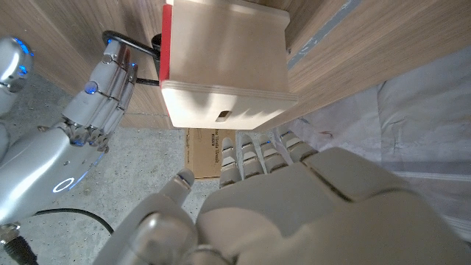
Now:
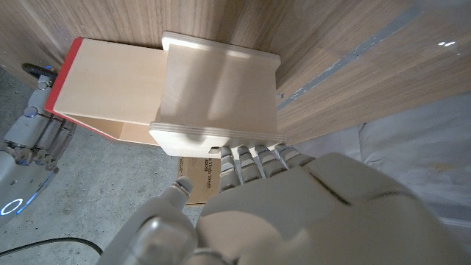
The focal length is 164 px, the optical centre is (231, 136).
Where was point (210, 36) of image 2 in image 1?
out of view
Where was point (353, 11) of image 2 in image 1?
out of view
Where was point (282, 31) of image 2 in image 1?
out of view
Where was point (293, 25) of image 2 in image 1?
out of view
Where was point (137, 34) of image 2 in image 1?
out of view
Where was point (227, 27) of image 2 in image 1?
out of view
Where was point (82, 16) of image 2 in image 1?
out of view
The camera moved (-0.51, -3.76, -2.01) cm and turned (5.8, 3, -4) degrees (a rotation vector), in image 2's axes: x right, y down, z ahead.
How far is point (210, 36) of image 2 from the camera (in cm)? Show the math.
Same point in image 1: out of view, so can't triangulate
Depth ≈ 16.3 cm
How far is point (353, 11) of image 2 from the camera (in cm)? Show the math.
Same point in image 1: out of view, so can't triangulate
Depth ≈ 13.5 cm
